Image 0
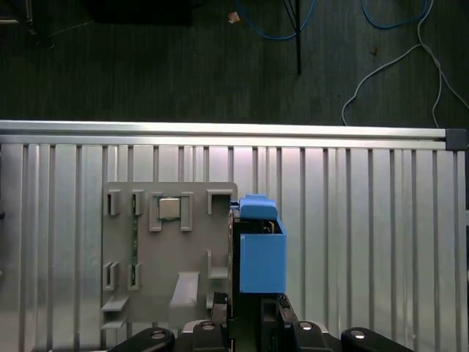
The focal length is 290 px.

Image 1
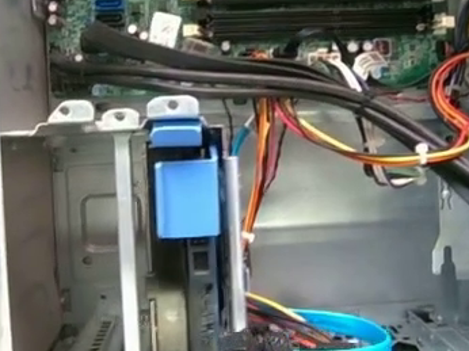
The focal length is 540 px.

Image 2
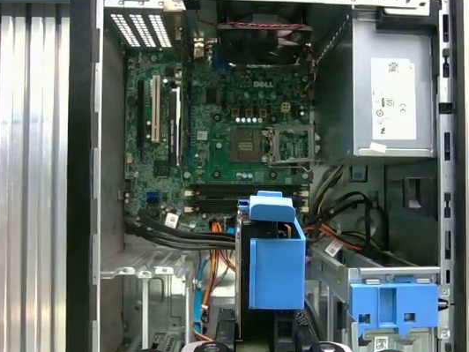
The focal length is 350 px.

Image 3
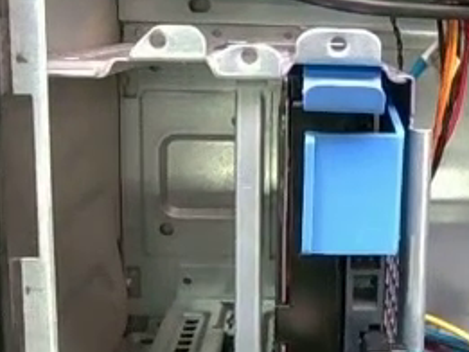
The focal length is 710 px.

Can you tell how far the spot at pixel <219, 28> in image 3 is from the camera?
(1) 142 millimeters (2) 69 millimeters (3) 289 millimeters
(3)
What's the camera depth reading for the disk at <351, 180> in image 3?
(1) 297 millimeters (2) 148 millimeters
(2)
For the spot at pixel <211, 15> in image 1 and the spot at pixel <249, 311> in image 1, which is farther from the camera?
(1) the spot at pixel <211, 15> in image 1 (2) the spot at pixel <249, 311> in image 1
(1)
